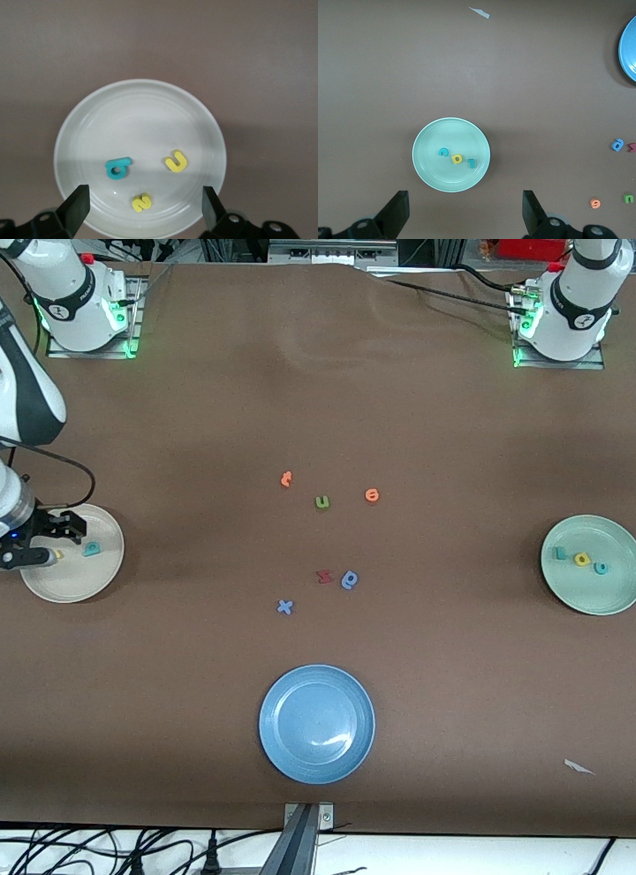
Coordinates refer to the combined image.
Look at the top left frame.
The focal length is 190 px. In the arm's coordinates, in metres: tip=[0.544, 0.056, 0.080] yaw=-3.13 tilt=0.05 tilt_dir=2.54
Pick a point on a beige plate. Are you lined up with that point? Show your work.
Beige plate: pixel (145, 120)
Going straight down, the gripper lands at: (148, 159)
Offset right in the picture ≈ -0.004 m
Offset up in the picture ≈ 0.050 m
Picture right, in the arm's axes = (cos(yaw), sin(yaw)) = (cos(-3.13), sin(-3.13)) = (-1.000, -0.012)
Picture up, in the arm's axes = (-sin(yaw), cos(yaw)) = (0.012, -1.000)
Move = offset right · picture right + offset up · picture up = -0.004 · (-1.000, -0.012) + 0.050 · (0.012, -1.000) = (0.005, -0.050) m
Goal = tip + move = (0.544, 0.056) + (0.005, -0.050) = (0.549, 0.006) m
Length of the move = √(0.005² + (-0.050)²) = 0.050 m
Lined up (within 0.02 m)? 0.050 ≥ 0.02, so no
